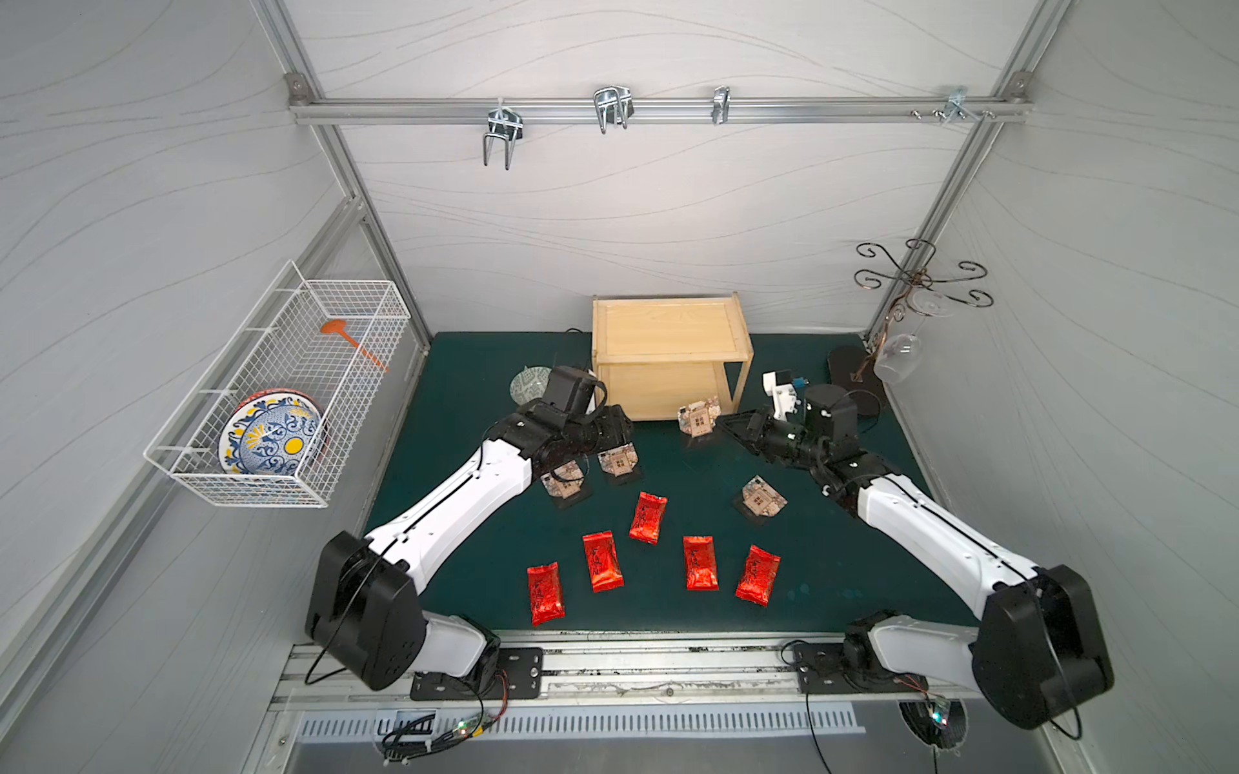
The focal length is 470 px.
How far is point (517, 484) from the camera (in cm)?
55.5
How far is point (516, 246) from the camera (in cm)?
106.8
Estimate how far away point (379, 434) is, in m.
1.07
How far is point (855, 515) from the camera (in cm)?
61.0
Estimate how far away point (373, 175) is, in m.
0.94
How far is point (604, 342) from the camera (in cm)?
93.5
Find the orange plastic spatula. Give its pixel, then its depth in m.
(333, 326), 0.799 m
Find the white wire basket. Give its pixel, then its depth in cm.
(324, 351), 77.4 cm
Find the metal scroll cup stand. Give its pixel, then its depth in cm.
(868, 279), 87.7 cm
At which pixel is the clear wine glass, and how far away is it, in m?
(899, 353), 0.909 m
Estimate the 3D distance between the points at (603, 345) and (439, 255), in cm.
45.6
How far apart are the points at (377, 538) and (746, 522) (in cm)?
67.4
